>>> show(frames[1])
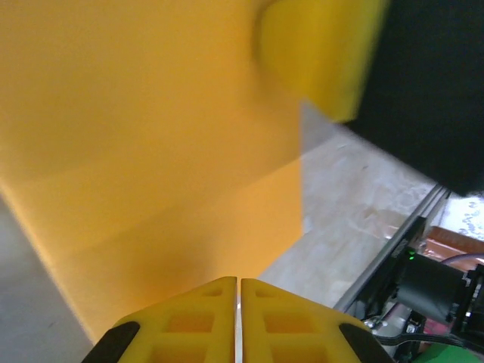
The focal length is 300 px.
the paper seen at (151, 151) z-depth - 76mm
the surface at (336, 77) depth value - 69mm
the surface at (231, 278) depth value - 88mm
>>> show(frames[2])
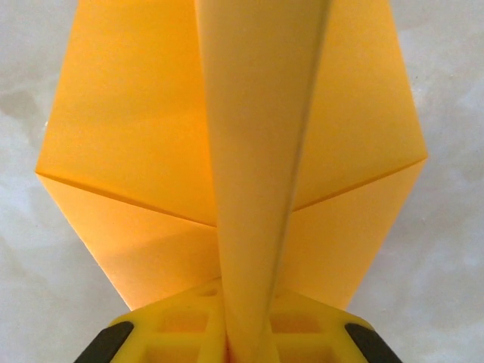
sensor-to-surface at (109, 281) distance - 93mm
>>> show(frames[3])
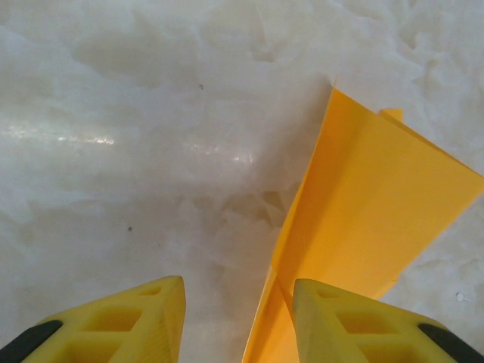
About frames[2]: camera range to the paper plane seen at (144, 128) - 73mm
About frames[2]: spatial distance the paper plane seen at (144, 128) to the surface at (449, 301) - 109mm
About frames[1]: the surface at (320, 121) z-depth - 133mm
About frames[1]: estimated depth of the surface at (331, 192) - 166mm
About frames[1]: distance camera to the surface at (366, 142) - 73mm
